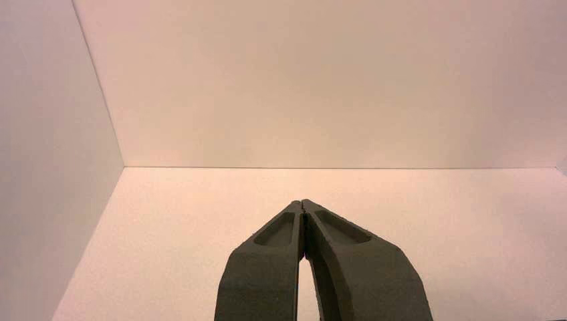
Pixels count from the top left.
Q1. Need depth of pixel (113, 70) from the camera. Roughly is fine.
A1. 51 cm

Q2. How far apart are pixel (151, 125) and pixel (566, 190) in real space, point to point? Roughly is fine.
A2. 94 cm

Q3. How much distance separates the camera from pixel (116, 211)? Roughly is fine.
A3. 53 cm

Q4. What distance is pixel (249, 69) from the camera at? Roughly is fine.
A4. 52 cm

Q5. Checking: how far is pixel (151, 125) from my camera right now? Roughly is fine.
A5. 58 cm

